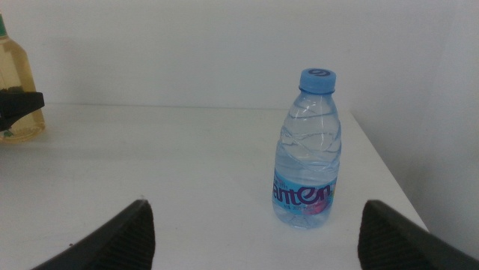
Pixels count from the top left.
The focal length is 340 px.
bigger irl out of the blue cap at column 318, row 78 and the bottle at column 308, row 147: the bottle
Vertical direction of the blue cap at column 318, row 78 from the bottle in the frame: up
